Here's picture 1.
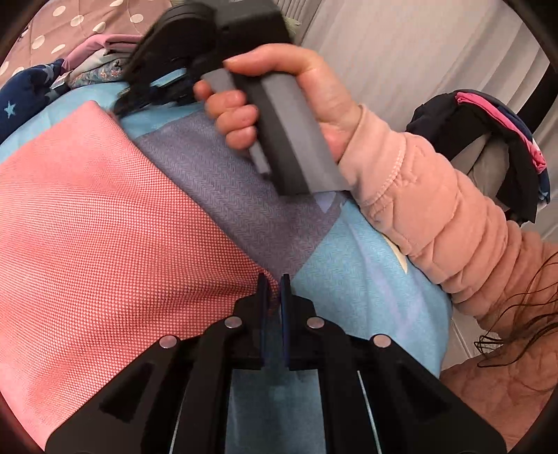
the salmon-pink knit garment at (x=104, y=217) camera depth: 83 mm
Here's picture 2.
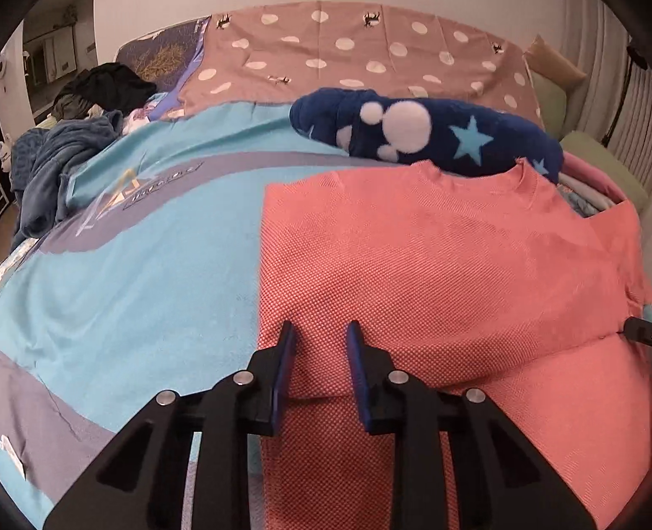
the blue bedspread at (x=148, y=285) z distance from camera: 159 mm
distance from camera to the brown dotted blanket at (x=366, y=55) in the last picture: 671 mm
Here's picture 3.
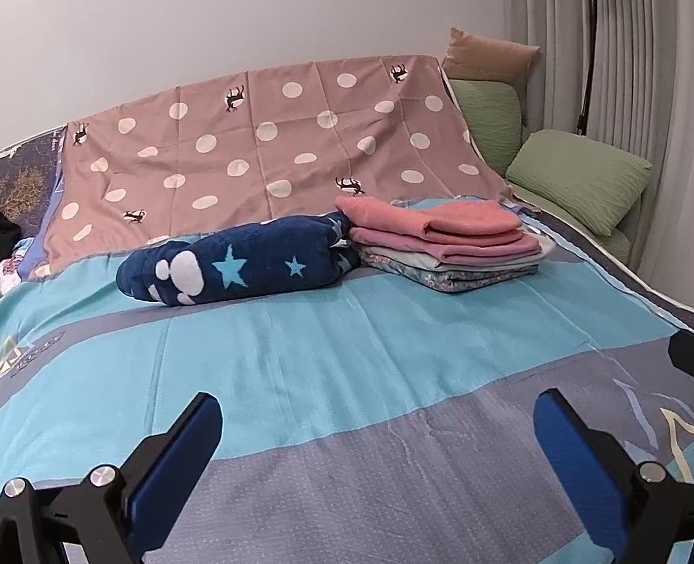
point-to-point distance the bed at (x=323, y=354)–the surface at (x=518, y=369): 198 mm
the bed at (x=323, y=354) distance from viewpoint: 382 mm
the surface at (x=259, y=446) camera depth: 283 mm
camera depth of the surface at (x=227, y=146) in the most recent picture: 1095 mm
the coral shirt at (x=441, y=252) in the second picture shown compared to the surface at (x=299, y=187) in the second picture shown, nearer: the coral shirt at (x=441, y=252) in the second picture shown
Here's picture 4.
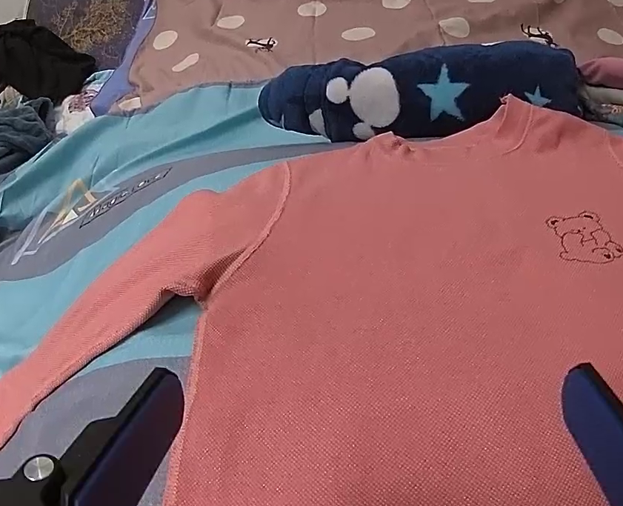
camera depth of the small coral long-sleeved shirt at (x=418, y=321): 244 mm
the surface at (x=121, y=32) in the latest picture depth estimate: 1091 mm
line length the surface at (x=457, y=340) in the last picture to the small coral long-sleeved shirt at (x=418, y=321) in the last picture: 25 mm
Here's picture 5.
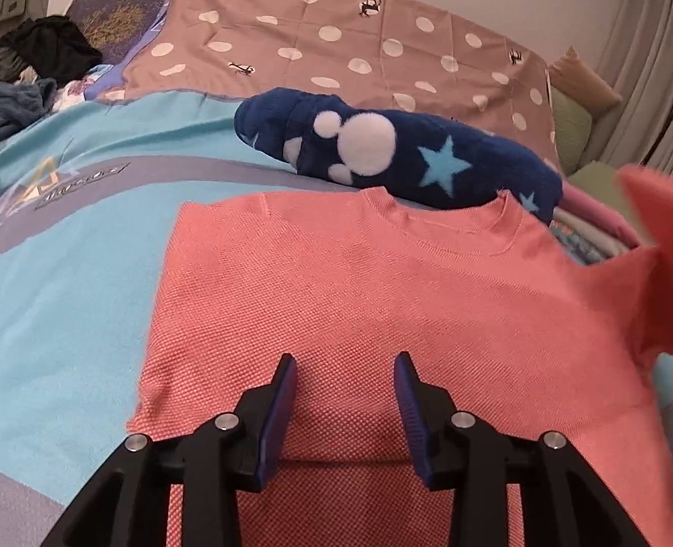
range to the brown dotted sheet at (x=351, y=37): 759 mm
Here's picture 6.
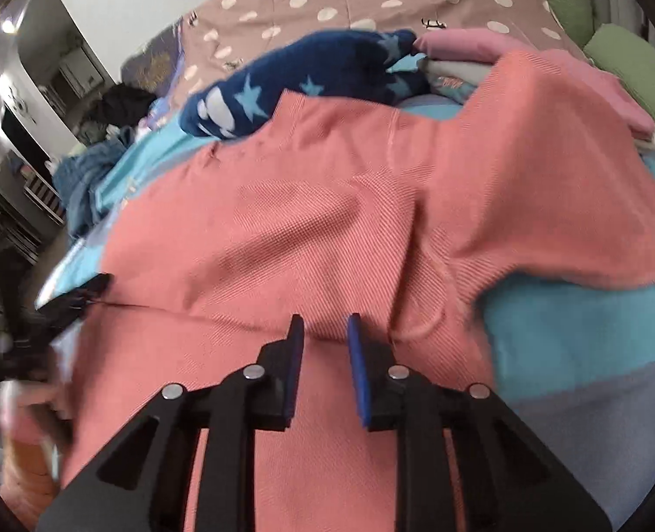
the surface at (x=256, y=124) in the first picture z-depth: 110 mm
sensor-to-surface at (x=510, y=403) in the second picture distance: 89 mm
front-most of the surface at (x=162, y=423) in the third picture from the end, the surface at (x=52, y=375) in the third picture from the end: the surface at (x=162, y=423) in the third picture from the end
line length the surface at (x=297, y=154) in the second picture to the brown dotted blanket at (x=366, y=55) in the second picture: 701 mm
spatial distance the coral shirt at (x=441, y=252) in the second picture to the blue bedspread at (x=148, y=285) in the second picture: 206 mm
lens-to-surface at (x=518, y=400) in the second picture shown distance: 90 mm
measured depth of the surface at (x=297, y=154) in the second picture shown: 323 mm
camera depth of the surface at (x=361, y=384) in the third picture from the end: 219 mm
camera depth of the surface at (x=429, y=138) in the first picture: 439 mm
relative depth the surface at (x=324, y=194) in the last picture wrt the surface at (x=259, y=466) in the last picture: 59 mm
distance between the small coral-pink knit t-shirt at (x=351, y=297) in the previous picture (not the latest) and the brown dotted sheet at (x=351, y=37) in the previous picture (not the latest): 942 mm
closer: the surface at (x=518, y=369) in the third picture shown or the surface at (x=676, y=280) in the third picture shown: the surface at (x=518, y=369) in the third picture shown
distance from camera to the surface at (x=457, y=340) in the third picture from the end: 229 mm
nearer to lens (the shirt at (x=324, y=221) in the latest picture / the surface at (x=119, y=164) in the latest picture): the shirt at (x=324, y=221) in the latest picture
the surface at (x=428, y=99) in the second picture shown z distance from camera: 246 mm
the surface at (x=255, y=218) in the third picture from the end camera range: 349 mm
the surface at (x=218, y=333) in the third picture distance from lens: 425 mm
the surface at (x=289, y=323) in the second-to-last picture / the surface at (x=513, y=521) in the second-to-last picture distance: 140 mm
